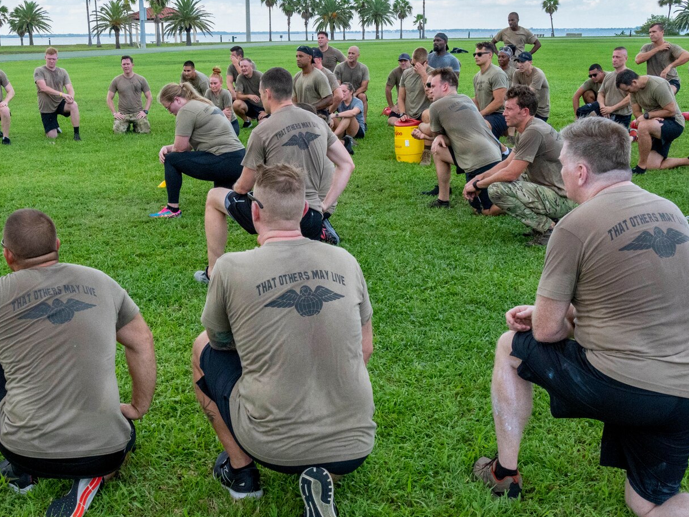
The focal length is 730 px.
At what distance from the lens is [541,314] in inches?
122

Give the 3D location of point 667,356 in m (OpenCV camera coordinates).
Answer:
(1.28, 0.39, 2.95)

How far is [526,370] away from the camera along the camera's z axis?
326cm

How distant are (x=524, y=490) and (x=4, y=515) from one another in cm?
244

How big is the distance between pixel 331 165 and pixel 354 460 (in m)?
3.78

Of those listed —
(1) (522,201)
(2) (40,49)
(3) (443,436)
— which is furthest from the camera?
(2) (40,49)

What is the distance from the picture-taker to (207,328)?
324 centimetres

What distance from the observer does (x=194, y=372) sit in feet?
11.5

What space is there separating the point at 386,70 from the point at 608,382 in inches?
1195

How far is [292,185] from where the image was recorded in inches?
122

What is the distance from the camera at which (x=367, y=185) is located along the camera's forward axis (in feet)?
34.2

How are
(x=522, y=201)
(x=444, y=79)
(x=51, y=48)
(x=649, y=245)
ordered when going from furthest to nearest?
(x=51, y=48), (x=444, y=79), (x=522, y=201), (x=649, y=245)

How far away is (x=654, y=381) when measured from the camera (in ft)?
9.57

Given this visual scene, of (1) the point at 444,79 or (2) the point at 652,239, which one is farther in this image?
(1) the point at 444,79

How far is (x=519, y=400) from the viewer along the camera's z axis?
132 inches

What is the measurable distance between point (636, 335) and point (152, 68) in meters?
34.9

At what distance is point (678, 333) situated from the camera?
9.76ft

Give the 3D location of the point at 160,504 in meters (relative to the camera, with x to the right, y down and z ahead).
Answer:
(-0.87, 1.16, 3.32)

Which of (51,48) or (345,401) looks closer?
(345,401)

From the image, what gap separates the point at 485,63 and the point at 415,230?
5.01 m

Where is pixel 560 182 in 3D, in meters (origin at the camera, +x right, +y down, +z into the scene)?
(2.22, -0.78, 7.70)

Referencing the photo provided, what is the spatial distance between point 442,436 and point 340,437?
1.12 meters

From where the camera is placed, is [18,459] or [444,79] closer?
[18,459]
